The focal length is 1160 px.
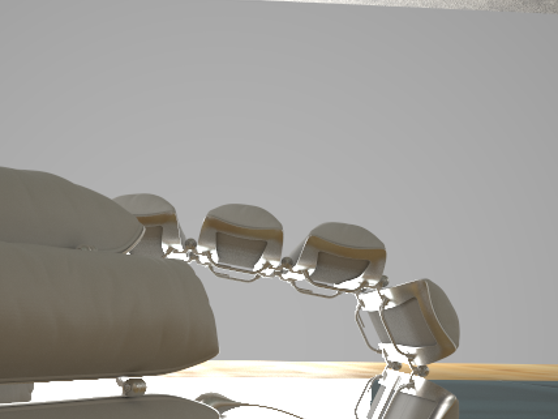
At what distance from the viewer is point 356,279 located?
187cm

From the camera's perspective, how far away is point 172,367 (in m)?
1.29

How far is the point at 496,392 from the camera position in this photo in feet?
13.9

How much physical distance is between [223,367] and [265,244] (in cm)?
470

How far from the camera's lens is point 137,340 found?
45.9 inches

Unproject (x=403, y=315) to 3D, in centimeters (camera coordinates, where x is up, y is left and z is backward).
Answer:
(-17, -20, -183)

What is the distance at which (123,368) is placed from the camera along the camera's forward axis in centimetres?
120

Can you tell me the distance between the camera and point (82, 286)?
1.09m

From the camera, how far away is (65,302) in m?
1.05

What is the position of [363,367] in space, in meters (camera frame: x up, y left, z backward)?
(-0.93, -0.49, -6.78)

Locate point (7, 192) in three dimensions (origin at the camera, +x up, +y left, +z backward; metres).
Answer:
(0.02, 0.28, -1.18)

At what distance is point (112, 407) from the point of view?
1.18 metres

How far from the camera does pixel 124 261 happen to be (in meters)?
1.18

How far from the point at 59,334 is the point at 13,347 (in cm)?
6
